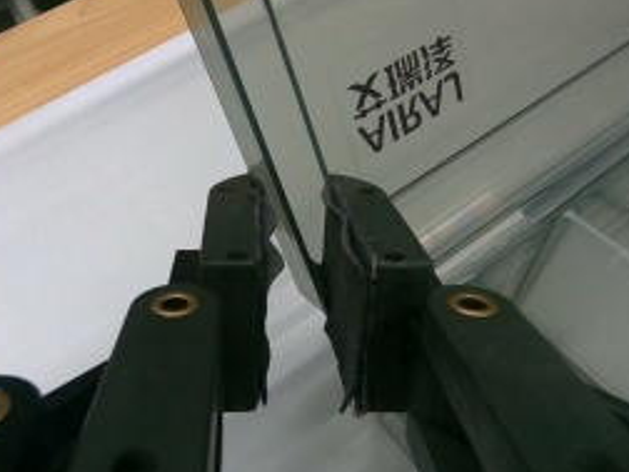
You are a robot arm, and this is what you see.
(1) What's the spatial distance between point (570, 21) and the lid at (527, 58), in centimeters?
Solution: 1.2 cm.
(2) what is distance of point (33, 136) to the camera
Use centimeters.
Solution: 19.3 cm.
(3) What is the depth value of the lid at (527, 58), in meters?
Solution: 0.110 m.
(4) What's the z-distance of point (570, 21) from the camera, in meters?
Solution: 0.112 m.
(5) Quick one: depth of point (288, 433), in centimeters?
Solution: 13.1 cm.
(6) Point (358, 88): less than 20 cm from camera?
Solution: Yes.
